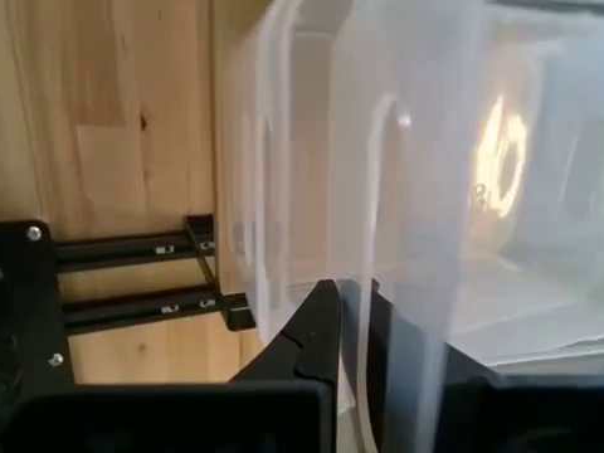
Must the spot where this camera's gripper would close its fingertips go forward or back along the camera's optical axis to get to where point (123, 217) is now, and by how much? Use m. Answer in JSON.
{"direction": "forward", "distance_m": 0.234}

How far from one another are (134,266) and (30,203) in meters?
0.091

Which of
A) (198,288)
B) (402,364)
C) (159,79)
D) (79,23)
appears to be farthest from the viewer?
(198,288)

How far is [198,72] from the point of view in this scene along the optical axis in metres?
0.331

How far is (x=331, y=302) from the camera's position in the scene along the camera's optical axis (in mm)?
89

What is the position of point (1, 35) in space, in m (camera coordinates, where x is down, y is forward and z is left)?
(-0.129, 0.273, 0.203)

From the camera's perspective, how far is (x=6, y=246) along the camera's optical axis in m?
0.291

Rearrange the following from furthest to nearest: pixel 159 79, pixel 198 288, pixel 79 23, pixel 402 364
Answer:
pixel 198 288 → pixel 159 79 → pixel 79 23 → pixel 402 364

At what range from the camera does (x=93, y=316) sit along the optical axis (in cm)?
33.9

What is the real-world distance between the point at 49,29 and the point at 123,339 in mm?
253

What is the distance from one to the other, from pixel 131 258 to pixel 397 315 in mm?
303

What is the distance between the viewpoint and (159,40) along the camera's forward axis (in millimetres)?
313

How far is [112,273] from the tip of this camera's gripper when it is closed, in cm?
29.1

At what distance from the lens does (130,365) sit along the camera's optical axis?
14.92 inches

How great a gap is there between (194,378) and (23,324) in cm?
16.8

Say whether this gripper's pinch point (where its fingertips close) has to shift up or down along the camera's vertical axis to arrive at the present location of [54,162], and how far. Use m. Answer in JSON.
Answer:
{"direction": "up", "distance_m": 0.067}

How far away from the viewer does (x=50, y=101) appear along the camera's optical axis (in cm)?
29.6

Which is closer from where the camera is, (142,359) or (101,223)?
(101,223)

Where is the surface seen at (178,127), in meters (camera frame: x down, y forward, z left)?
(-0.082, 0.339, 0.103)

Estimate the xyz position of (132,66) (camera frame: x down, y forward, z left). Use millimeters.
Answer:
(-122, 311, 129)

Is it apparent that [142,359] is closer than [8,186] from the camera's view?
No

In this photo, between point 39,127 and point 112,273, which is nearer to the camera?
point 39,127

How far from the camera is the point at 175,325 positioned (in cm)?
38.3

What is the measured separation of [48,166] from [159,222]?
0.305 feet

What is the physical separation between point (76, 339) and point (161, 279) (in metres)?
0.085

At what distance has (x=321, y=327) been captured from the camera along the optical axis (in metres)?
0.076

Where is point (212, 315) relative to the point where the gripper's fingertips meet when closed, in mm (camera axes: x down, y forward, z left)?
(67, 288, 98)
